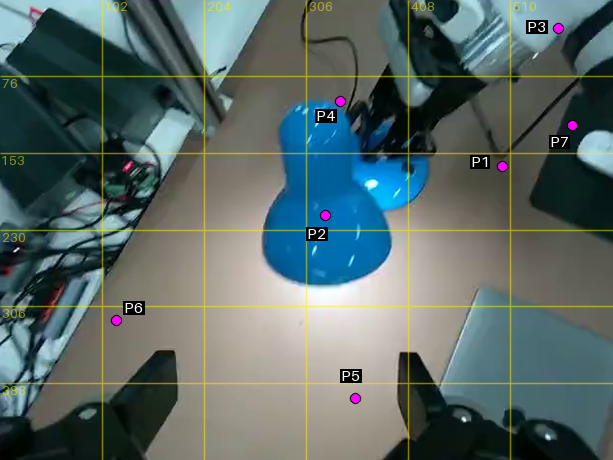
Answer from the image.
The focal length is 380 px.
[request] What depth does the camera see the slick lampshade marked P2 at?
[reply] 287 mm
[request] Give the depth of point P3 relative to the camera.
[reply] 321 mm
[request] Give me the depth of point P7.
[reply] 586 mm
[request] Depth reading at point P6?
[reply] 560 mm
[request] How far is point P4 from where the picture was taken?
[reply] 617 mm
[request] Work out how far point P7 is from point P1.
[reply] 132 mm
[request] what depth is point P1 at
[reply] 580 mm
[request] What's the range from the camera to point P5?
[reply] 519 mm
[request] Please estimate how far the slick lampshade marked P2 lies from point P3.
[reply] 260 mm
